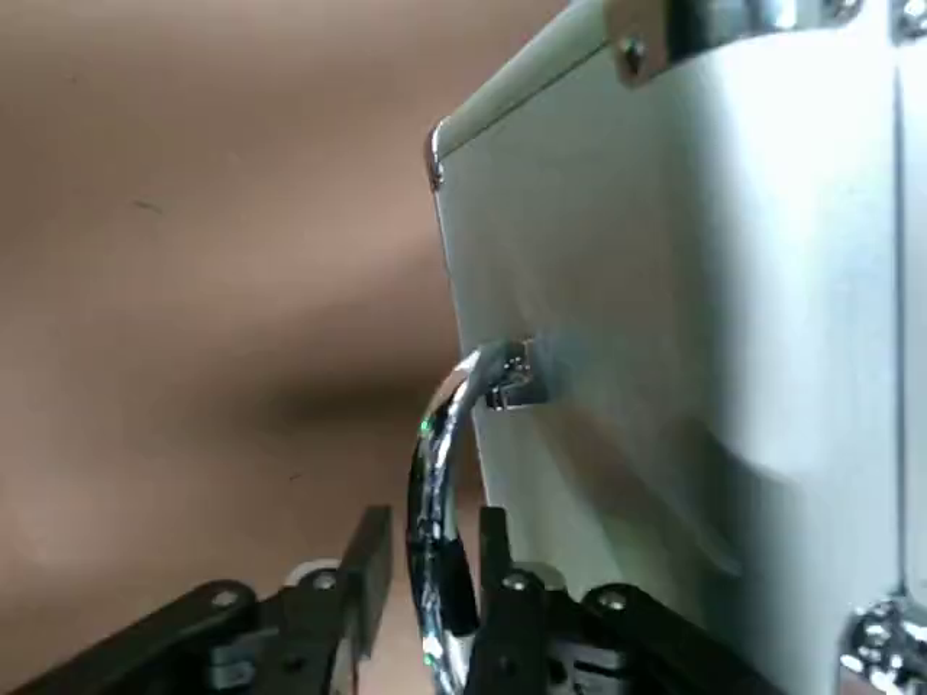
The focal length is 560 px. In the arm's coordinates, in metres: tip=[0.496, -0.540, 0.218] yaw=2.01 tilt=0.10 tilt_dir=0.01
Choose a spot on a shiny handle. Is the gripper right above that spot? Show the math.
Shiny handle: pixel (429, 494)
Spot straight below the gripper: (436, 537)
Offset right in the picture ≈ 0.000 m
Offset up in the picture ≈ 0.017 m
Picture right, in the arm's axes = (cos(yaw), sin(yaw)) = (cos(2.01), sin(2.01)) = (-0.425, 0.905)
Picture up, in the arm's axes = (-sin(yaw), cos(yaw)) = (-0.905, -0.425)
Move = offset right · picture right + offset up · picture up = 0.000 · (-0.425, 0.905) + 0.017 · (-0.905, -0.425) = (-0.015, -0.007) m
New position = tip + move = (0.496, -0.540) + (-0.015, -0.007) = (0.481, -0.547) m
Length of the move = √((-0.015)² + (-0.007)²) = 0.017 m
Lined up (within 0.02 m)? 0.017 < 0.02, so yes
